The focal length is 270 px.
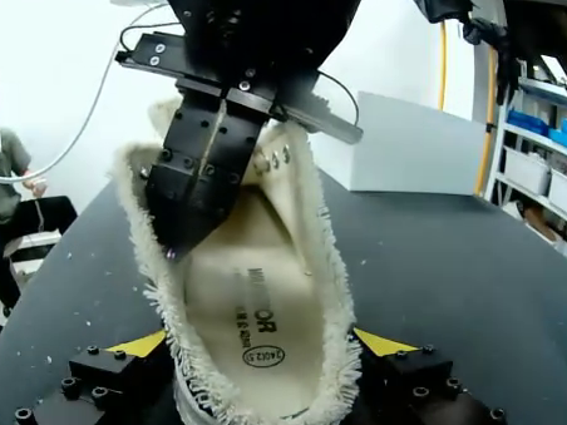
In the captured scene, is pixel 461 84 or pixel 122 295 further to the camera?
pixel 461 84

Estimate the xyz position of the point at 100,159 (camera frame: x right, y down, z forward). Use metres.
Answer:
(-1.054, -0.342, 1.275)

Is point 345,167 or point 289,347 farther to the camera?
point 345,167

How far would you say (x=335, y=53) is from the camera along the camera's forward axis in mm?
1389

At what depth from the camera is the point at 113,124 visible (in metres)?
1.221

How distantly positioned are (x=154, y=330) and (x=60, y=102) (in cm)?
172.6

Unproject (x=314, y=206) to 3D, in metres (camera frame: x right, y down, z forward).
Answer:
(0.013, -0.003, 0.115)

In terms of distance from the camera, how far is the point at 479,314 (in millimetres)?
147

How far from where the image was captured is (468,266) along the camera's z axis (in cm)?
20.5

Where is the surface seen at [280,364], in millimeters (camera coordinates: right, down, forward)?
(0, 62, 96)

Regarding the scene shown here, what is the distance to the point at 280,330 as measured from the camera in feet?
0.374

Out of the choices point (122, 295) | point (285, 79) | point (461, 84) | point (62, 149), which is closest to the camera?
point (285, 79)

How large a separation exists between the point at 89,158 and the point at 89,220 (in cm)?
139.2

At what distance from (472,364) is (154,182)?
0.204 metres

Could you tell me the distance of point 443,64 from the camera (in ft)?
3.638

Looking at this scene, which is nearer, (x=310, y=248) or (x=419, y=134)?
(x=310, y=248)

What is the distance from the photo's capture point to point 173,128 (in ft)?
0.388

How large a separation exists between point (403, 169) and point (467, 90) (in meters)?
1.962

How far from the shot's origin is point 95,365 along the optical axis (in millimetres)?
56

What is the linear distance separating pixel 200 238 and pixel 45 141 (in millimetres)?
1796

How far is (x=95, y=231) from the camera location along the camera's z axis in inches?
9.04

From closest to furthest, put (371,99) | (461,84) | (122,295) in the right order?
(122,295), (371,99), (461,84)

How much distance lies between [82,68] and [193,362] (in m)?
1.721
